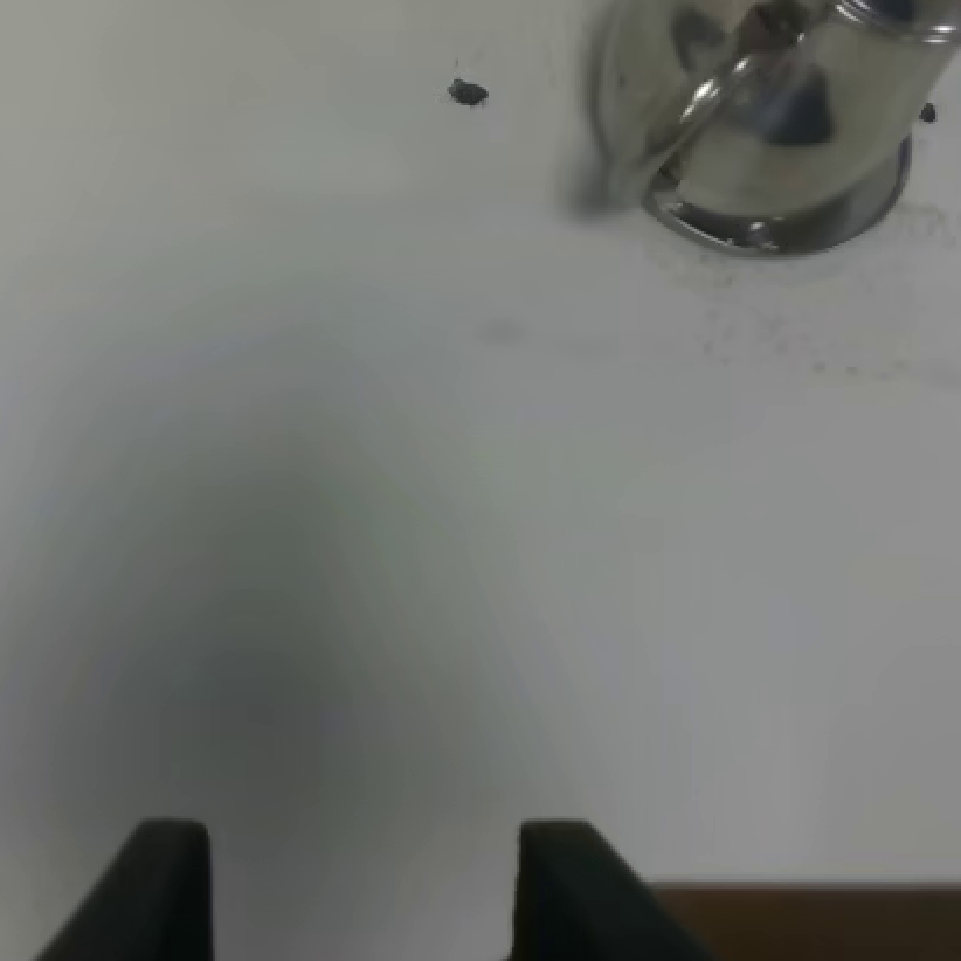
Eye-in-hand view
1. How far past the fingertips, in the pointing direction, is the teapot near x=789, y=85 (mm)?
260mm more.
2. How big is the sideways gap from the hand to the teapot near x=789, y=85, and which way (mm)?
For the teapot near x=789, y=85: 110mm right.
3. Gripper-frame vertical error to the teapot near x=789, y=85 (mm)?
Jog 38mm up.
